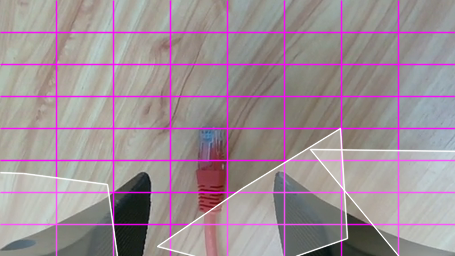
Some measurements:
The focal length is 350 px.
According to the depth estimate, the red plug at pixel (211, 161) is 174 millimeters from the camera.
